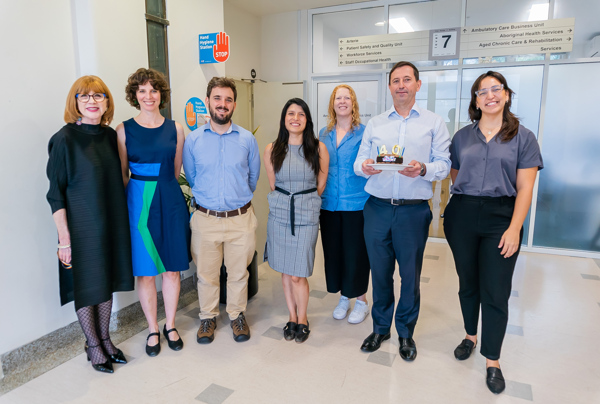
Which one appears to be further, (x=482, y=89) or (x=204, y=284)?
(x=204, y=284)

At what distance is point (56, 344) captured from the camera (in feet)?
7.72

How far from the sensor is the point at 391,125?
2.23 metres

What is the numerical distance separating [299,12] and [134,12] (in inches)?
130

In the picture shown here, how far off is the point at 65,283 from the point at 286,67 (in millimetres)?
4410

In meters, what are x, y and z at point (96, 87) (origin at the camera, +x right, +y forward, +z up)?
(-1.08, 2.03, 0.60)

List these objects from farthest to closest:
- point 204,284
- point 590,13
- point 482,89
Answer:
point 590,13 > point 204,284 > point 482,89

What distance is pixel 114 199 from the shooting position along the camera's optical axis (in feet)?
7.13

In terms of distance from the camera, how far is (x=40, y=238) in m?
2.25

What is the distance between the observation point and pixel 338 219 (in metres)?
2.58

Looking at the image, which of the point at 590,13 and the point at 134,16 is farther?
the point at 590,13

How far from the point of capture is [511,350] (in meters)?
2.46

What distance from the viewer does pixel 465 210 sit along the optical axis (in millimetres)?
2053

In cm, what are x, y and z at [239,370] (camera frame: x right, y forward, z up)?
(-35, 223, -98)

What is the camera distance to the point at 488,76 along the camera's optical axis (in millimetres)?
1988

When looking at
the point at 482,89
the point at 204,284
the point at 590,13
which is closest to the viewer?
the point at 482,89

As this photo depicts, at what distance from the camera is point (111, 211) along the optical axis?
2.16m

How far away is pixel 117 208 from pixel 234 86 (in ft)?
3.32

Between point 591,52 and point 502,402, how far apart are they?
4.15 meters

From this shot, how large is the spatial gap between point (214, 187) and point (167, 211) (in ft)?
1.04

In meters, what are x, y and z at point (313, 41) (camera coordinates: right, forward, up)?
(0.19, 5.49, 2.29)

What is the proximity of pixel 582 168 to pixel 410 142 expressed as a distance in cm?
347

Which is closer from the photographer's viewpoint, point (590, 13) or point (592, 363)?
point (592, 363)
